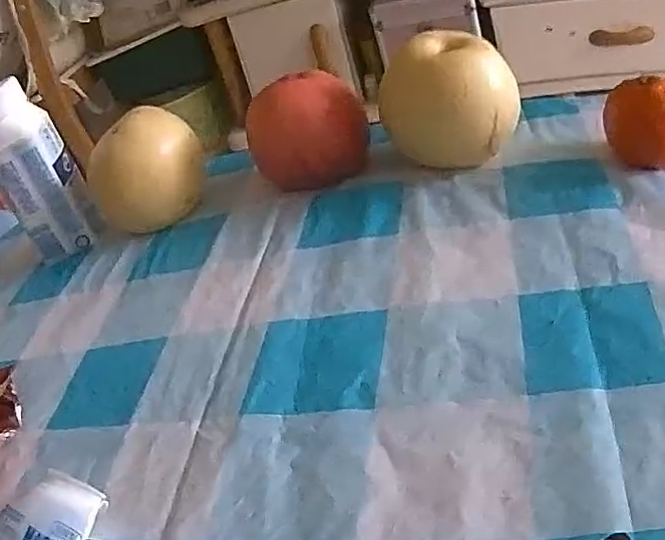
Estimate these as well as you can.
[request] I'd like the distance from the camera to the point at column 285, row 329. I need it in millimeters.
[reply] 275
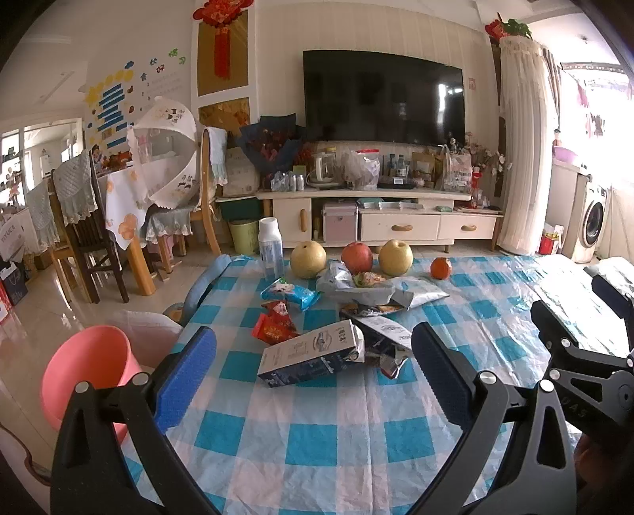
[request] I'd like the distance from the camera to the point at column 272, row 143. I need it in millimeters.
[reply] 1389
